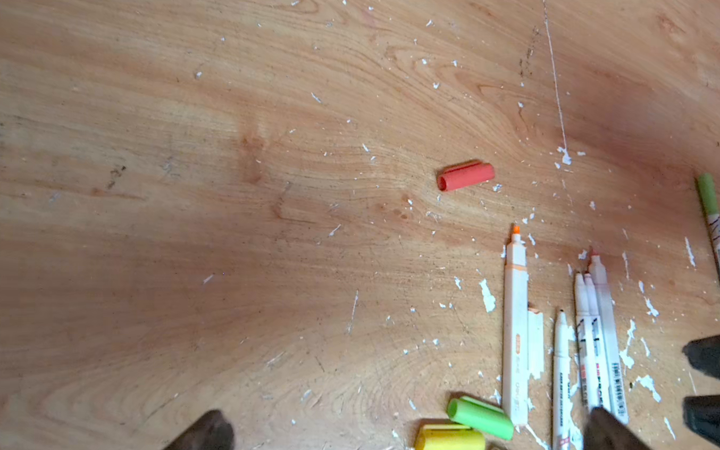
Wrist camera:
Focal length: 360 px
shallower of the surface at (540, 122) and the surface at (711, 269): The surface at (540, 122)
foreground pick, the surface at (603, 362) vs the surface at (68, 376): The surface at (68, 376)
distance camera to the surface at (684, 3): 41.3 cm
